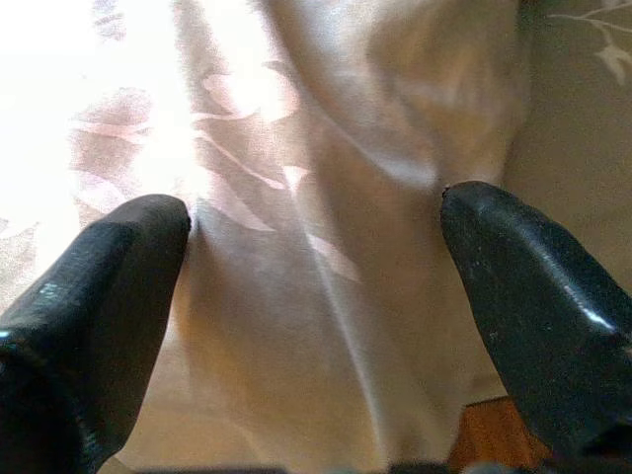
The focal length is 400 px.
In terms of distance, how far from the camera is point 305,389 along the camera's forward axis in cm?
10.1

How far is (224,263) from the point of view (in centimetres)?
9.9

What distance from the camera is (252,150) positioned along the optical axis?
0.329 ft

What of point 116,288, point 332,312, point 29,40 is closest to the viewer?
point 116,288

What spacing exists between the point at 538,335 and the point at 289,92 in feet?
0.243

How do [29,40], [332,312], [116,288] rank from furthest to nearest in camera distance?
[29,40]
[332,312]
[116,288]

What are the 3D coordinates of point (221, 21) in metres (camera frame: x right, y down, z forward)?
(-0.024, -0.056, 0.104)

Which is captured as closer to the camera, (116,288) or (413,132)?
(116,288)

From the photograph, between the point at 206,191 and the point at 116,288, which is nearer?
the point at 116,288

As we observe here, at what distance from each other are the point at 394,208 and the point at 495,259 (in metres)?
0.031

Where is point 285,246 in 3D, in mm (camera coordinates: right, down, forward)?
(-7, 3, 98)

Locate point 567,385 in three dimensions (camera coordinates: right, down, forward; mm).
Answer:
(39, 24, 61)

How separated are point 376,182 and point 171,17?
72 millimetres

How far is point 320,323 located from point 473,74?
83 mm

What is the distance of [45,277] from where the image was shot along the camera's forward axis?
0.204ft

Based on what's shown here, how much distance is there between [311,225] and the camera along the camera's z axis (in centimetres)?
9.6

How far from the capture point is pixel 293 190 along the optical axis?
0.097 metres

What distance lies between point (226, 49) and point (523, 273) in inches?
3.45

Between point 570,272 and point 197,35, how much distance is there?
0.102 metres

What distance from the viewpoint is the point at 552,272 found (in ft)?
0.207

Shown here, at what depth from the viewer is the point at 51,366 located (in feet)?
0.176

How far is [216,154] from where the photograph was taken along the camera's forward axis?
0.331 feet
